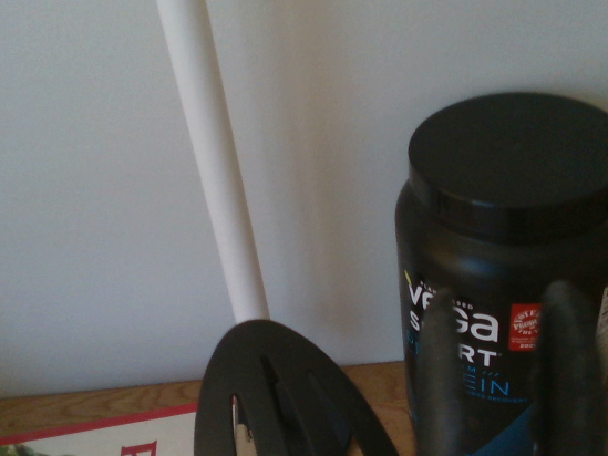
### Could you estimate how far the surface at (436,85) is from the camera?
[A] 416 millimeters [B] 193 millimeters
A

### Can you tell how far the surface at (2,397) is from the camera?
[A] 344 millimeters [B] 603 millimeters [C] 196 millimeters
B

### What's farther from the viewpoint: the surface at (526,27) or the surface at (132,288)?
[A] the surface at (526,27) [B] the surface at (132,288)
B

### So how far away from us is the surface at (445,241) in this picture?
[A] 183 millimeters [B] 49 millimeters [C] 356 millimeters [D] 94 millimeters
C

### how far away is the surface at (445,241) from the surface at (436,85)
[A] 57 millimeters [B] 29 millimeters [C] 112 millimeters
C

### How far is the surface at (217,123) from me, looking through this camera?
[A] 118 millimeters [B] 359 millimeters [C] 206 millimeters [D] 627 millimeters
B

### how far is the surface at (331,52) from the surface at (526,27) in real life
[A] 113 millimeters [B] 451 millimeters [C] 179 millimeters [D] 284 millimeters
A

